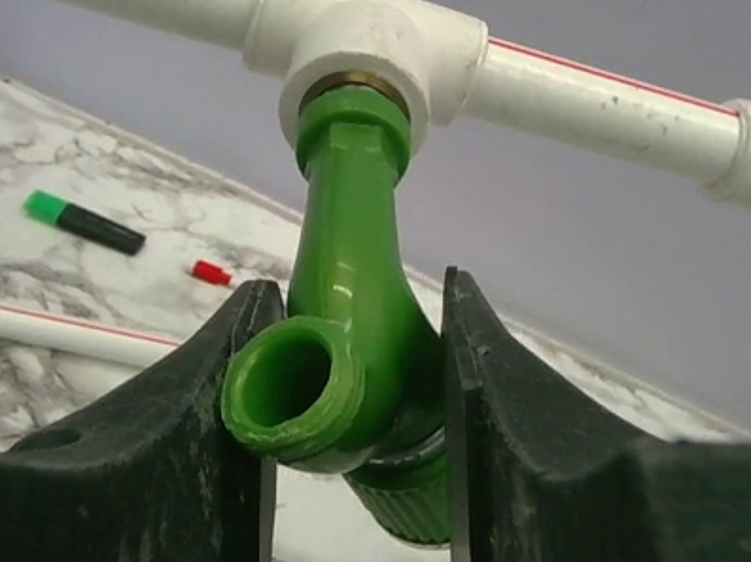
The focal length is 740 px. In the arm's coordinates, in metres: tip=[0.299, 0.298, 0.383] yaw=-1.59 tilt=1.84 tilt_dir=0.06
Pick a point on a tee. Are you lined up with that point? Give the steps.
Tee: at (364, 52)
Spot straight below the gripper: (358, 295)
Error right in the picture ≈ -0.008 m
Error up in the picture ≈ 0.053 m
Picture right, in the arm's axes = (cos(yaw), sin(yaw)) = (cos(-1.59), sin(-1.59)) = (-0.019, -1.000)
Picture up, in the arm's axes = (-sin(yaw), cos(yaw)) = (1.000, -0.019)
Move = error right · picture right + error up · picture up = -0.008 · (-0.019, -1.000) + 0.053 · (1.000, -0.019) = (0.053, 0.007) m
Goal = tip + move = (0.299, 0.298) + (0.053, 0.007) = (0.352, 0.305) m
Length of the move = √(0.053² + 0.007²) = 0.053 m
Lined up (within 0.02 m)? 0.053 ≥ 0.02, so no
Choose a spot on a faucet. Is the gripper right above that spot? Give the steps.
Faucet: at (345, 288)
Spot straight below the gripper: (358, 295)
Error right in the picture ≈ -0.005 m
Error up in the picture ≈ -0.015 m
Picture right, in the arm's axes = (cos(yaw), sin(yaw)) = (cos(-1.59), sin(-1.59)) = (-0.019, -1.000)
Picture up, in the arm's axes = (-sin(yaw), cos(yaw)) = (1.000, -0.019)
Move = error right · picture right + error up · picture up = -0.005 · (-0.019, -1.000) + (-0.015) · (1.000, -0.019) = (-0.015, 0.005) m
Goal = tip + move = (0.299, 0.298) + (-0.015, 0.005) = (0.284, 0.303) m
Length of the move = √((-0.015)² + 0.005²) = 0.016 m
Lined up (within 0.02 m)? 0.016 < 0.02, so yes
